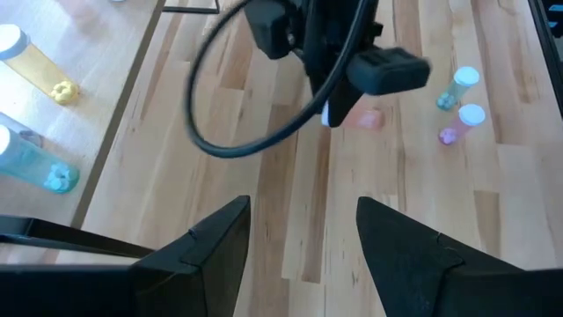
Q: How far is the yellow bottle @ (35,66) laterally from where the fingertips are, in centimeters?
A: 19.3 centimeters to the left.
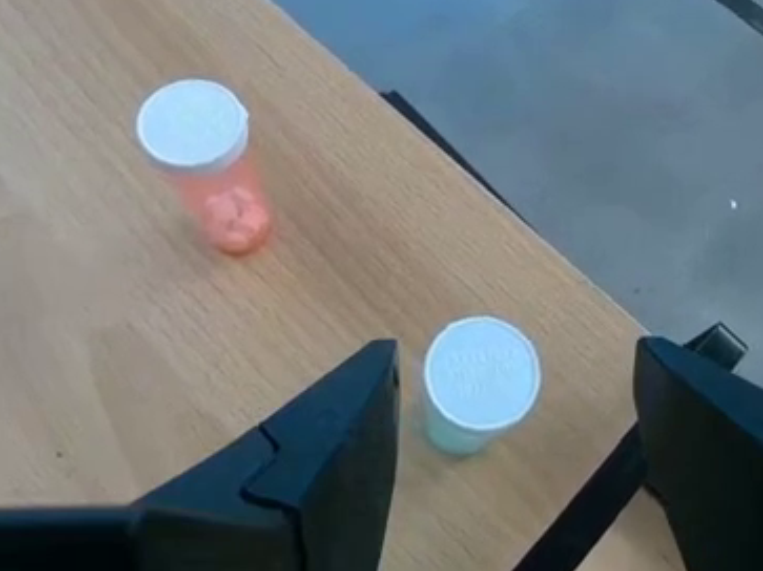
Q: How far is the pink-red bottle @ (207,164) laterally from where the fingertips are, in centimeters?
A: 7.5 centimeters to the left.
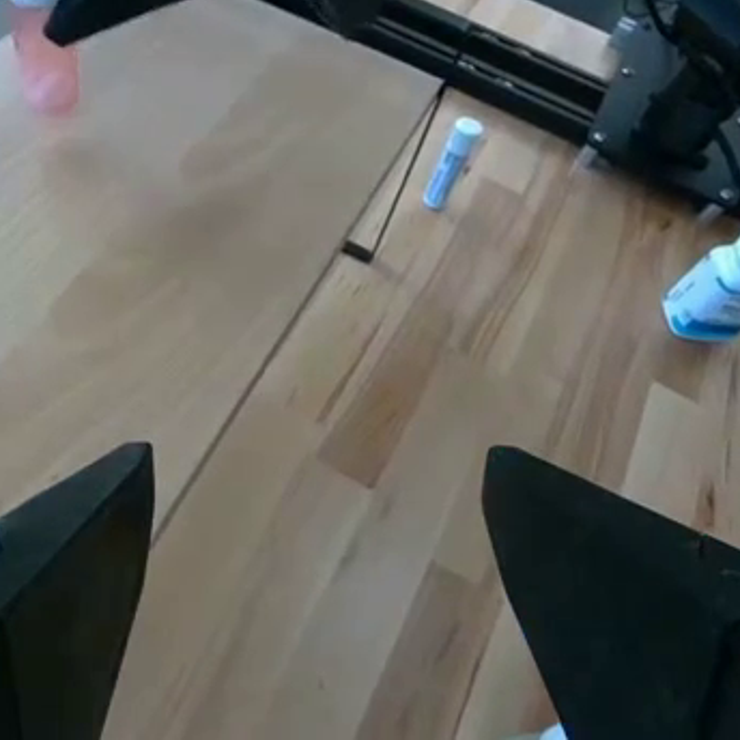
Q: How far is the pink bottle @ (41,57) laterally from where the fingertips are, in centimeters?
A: 10.5 centimeters to the left.
